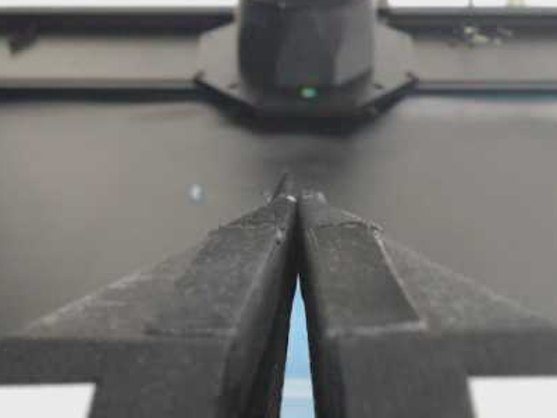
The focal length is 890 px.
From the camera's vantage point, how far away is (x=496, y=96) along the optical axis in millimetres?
757

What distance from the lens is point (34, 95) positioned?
77.0cm

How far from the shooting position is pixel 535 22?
2.896 feet

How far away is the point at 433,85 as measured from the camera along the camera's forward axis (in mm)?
759

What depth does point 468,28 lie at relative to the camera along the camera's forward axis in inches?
34.59

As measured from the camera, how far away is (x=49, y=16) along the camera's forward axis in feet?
2.92
